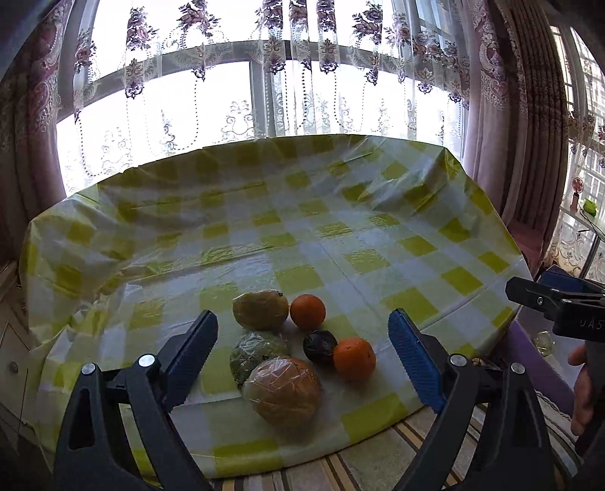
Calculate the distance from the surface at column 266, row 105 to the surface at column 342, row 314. about 652 mm
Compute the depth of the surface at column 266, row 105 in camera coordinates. about 617 mm
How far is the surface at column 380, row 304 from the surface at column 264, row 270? about 175 mm
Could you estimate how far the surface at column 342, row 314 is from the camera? about 265 mm
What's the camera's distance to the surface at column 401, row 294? about 287 mm
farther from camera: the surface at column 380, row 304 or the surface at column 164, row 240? the surface at column 164, row 240
